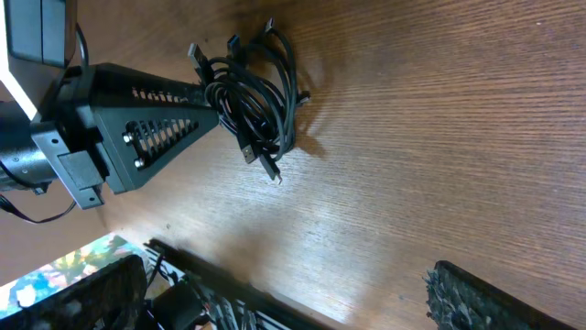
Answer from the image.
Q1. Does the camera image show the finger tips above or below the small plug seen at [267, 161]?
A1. Below

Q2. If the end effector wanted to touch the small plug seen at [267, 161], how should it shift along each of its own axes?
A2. Left by 20 millimeters / down by 31 millimeters / forward by 157 millimeters

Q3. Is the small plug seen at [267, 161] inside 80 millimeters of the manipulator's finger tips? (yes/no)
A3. No

